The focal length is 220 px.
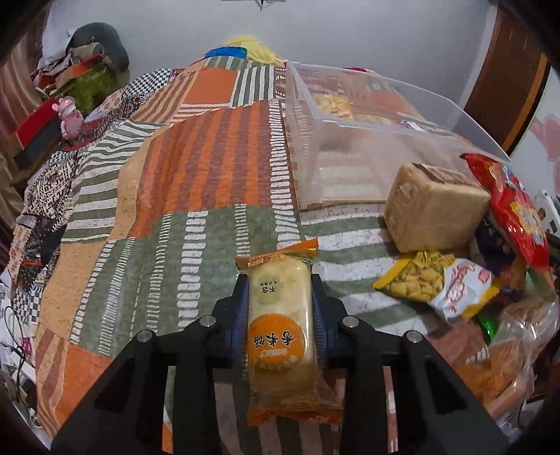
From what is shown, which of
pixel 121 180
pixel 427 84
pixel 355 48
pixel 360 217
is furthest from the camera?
pixel 427 84

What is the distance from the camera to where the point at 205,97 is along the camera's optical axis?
0.421 metres

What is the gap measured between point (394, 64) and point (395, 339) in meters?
1.929

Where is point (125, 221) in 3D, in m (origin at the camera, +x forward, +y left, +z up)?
(0.199, 0.178, 0.005)

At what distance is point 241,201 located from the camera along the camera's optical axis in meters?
0.166

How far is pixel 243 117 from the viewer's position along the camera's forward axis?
24.4cm

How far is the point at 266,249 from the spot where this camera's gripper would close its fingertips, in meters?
0.025

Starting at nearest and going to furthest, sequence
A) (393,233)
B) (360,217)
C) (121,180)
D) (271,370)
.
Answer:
1. (271,370)
2. (393,233)
3. (360,217)
4. (121,180)

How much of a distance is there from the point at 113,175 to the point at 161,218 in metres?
0.139

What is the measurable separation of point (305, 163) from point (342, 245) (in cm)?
6.1

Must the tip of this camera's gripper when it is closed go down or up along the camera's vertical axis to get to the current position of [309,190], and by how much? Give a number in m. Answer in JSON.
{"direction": "up", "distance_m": 0.061}

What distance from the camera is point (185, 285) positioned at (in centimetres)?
13.0

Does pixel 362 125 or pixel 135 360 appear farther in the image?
pixel 362 125

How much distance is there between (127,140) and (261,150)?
0.271 metres

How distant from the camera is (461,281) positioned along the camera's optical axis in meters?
0.093

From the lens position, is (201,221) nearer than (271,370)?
No

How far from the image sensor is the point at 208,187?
0.174 metres

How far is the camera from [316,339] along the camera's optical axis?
80mm

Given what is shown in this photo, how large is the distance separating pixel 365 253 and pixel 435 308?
6.3cm

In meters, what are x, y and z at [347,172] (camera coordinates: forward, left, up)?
(0.139, -0.045, 0.037)

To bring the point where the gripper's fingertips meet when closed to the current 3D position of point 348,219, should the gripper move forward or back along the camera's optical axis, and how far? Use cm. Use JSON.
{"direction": "forward", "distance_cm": 2.7}

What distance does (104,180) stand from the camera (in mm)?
207

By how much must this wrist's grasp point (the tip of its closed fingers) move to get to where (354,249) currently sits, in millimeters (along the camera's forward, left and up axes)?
(13, -51, 19)

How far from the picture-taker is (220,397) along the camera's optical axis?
92 mm

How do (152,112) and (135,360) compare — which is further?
(152,112)

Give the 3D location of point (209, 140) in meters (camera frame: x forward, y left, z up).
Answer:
(0.215, 0.079, 0.094)

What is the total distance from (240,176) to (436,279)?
0.565 ft
